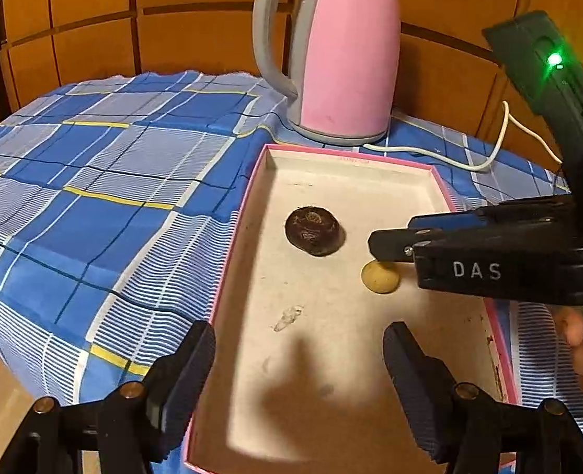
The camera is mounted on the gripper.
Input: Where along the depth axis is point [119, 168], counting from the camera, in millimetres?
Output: 341 millimetres
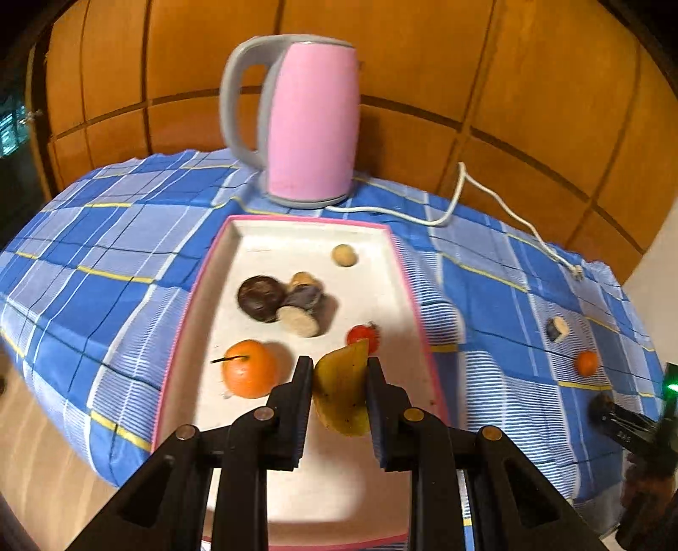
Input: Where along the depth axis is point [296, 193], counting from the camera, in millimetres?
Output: 326 millimetres
